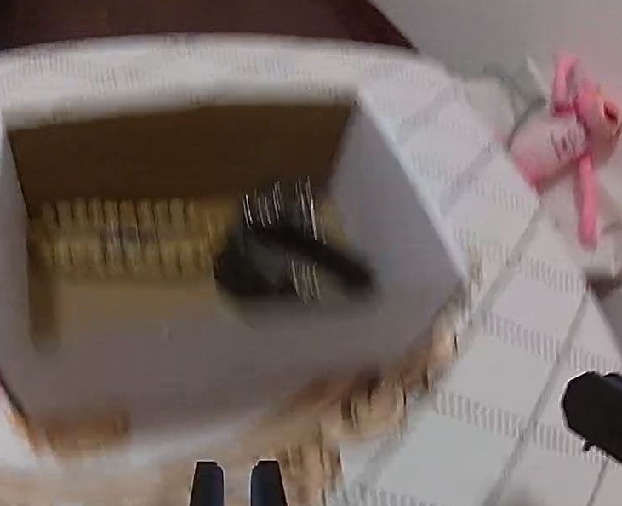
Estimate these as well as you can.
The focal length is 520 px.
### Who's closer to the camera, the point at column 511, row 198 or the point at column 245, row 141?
the point at column 245, row 141

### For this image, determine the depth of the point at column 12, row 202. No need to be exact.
about 20 cm

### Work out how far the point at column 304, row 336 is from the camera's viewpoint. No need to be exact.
about 19 cm

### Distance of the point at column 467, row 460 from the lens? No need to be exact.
about 23 cm

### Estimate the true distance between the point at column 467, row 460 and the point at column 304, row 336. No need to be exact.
about 11 cm

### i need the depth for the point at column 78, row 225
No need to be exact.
about 25 cm

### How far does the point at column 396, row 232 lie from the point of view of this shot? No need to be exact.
about 24 cm

